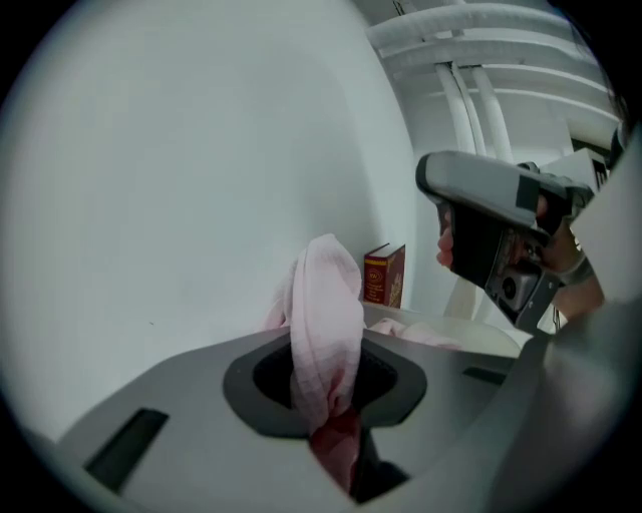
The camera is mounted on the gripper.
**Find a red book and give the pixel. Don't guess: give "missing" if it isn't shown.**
(384, 274)

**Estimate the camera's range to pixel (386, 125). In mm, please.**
384

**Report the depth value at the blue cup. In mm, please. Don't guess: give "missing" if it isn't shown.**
missing

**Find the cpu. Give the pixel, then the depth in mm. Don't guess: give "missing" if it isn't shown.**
missing

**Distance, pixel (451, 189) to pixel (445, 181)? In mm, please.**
6

